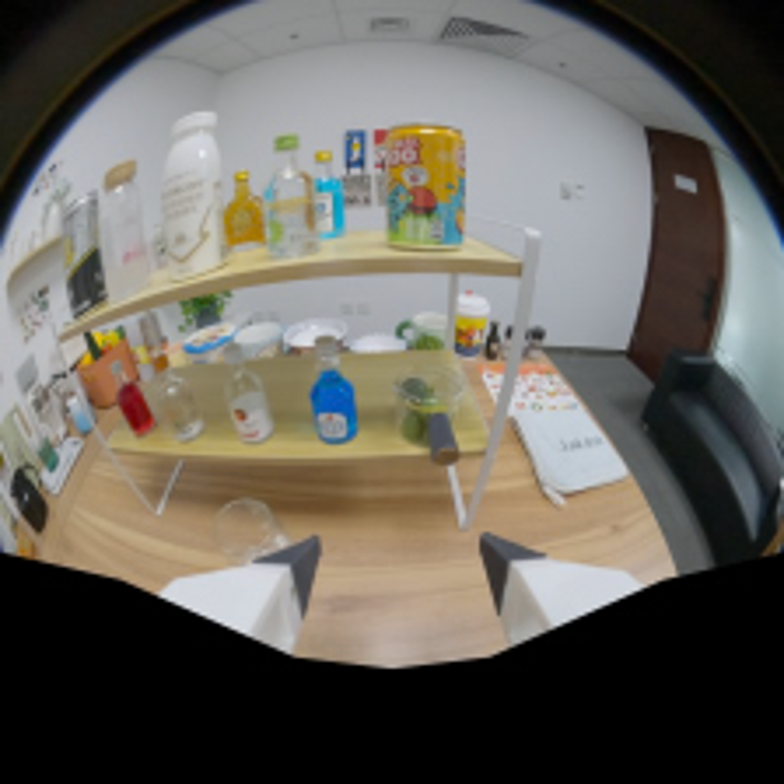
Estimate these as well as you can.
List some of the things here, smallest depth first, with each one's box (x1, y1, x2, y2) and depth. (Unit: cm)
- white bottle: [161, 112, 224, 280], 14.7 cm
- yellow tin can: [385, 122, 466, 248], 14.8 cm
- clear glass bottle: [266, 133, 318, 259], 17.4 cm
- two-tier wooden shelf rack: [60, 231, 539, 528], 18.3 cm
- clear glass bottle: [154, 368, 203, 441], 24.9 cm
- clear glass bottle: [224, 172, 266, 252], 25.0 cm
- blue liquid bottle: [315, 150, 346, 238], 25.4 cm
- blue liquid bottle: [312, 336, 357, 444], 25.5 cm
- clear glass bottle: [224, 343, 273, 444], 25.6 cm
- clear glass cup: [214, 497, 290, 567], 27.3 cm

